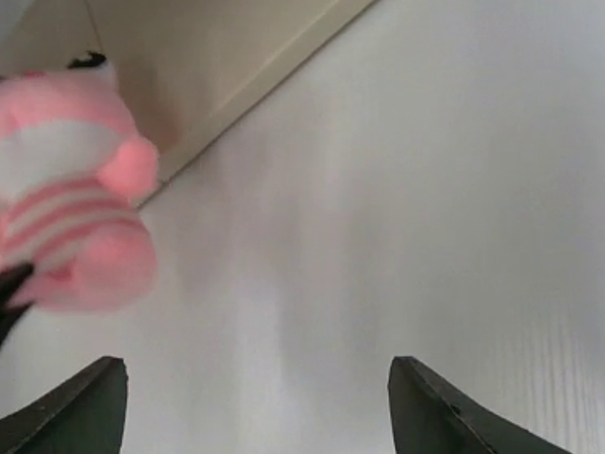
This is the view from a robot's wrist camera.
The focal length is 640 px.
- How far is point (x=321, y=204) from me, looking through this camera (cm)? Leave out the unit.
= 41.1
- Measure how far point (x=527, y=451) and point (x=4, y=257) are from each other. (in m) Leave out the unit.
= 0.329
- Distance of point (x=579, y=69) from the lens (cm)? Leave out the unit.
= 33.4
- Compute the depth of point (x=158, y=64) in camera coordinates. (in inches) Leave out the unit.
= 19.0
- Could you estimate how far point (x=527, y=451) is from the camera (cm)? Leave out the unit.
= 8.9
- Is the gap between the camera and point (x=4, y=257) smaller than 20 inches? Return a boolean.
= True
